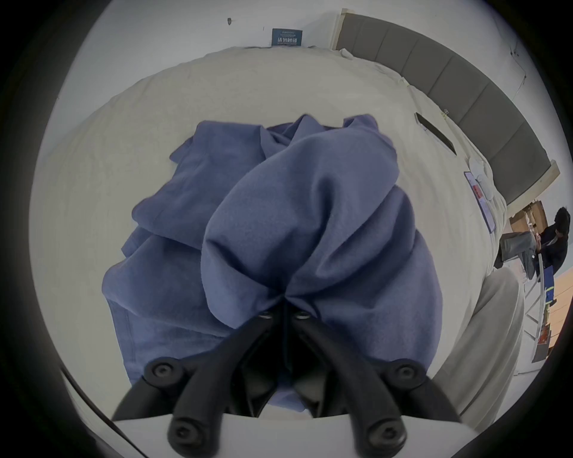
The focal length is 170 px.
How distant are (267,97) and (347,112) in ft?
0.438

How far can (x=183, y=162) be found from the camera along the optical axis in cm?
15.0

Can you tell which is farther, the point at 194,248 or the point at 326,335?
the point at 194,248

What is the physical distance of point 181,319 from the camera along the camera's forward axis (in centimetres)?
10.5

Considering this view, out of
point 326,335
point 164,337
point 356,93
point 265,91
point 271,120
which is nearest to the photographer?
point 326,335

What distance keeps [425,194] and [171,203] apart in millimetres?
308

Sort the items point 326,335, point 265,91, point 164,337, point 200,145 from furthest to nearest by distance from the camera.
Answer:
1. point 265,91
2. point 200,145
3. point 164,337
4. point 326,335

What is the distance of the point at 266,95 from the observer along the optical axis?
0.719 feet

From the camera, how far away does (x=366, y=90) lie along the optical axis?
28.0 cm

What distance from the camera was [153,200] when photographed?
128 mm

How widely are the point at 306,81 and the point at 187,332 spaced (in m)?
0.432

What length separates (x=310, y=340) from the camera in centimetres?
6.6

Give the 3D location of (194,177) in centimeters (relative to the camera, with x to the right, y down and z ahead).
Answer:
(-8.9, -5.0, 14.1)

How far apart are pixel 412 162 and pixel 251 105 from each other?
0.263 meters

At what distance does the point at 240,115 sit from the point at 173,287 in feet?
0.729

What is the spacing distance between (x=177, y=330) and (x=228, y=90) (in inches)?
13.90

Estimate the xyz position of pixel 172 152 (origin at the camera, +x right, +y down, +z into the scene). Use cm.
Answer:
(-13.5, -9.1, 15.7)

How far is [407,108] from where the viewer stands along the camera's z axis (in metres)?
0.287

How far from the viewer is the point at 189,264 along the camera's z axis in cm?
12.4

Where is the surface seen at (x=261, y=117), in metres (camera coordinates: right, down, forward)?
(-0.035, -0.150, 0.194)

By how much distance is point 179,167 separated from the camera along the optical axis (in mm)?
149

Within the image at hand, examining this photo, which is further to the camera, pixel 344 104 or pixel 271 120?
pixel 344 104

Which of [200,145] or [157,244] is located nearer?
[157,244]
